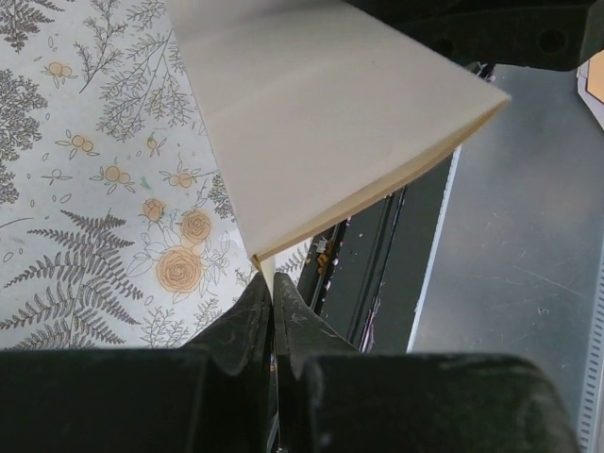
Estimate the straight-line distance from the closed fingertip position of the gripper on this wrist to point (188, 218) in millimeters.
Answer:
229

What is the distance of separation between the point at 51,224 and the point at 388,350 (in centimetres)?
34.9

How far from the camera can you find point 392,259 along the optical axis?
458 millimetres

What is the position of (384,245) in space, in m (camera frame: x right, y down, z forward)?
(0.091, 0.022, 0.458)

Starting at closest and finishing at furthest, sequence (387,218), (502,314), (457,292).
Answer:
(387,218) < (457,292) < (502,314)

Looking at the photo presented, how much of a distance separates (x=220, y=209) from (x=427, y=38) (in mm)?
262

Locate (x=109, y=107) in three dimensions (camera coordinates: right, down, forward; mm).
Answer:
(-163, -101, 333)

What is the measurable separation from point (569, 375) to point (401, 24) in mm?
637

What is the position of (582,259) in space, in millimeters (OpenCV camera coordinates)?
(428, 50, 639)

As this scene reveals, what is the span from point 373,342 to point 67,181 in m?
0.33

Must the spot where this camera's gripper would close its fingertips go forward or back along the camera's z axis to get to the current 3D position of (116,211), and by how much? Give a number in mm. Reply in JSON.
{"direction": "forward", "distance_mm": 180}

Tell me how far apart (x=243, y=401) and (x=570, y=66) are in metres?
0.14

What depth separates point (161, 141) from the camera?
352 millimetres

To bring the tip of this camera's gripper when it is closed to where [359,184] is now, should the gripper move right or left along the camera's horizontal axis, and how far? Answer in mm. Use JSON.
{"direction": "right", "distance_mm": 27}

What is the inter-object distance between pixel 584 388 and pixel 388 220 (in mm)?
426

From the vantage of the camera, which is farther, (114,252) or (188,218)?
(188,218)

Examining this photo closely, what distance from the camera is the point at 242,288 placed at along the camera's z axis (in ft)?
1.23

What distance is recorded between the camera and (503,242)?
0.55 metres

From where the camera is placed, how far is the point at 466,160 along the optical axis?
53.4 centimetres

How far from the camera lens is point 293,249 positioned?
0.40 meters

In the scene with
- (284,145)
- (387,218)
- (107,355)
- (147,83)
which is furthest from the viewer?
(387,218)

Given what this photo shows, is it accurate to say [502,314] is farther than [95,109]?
Yes

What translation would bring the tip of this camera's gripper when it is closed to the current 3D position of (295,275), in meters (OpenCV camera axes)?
(0.004, 0.028, 0.253)

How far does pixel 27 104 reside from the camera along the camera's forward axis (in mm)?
304

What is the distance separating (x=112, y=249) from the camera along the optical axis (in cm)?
32.5

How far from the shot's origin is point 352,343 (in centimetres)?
42.6

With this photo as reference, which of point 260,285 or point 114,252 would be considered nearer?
point 260,285
